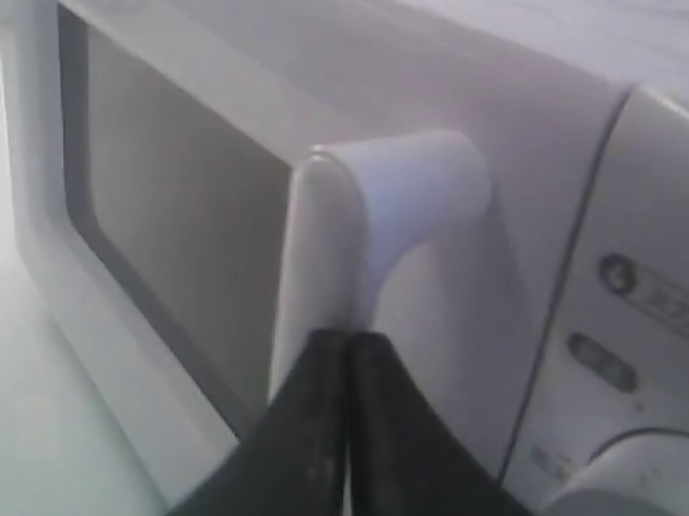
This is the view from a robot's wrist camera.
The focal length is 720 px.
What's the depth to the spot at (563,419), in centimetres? 12.6
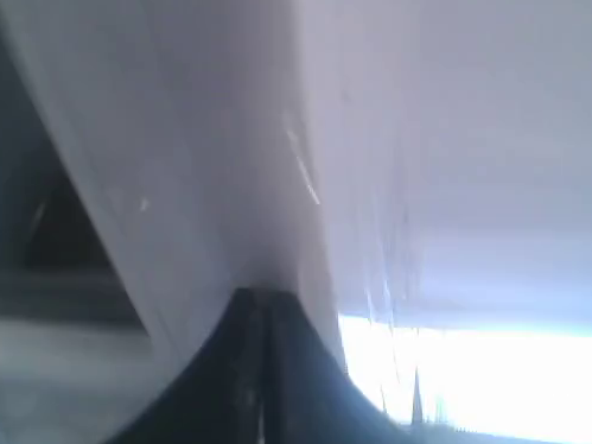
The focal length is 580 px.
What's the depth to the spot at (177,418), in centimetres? 7.3
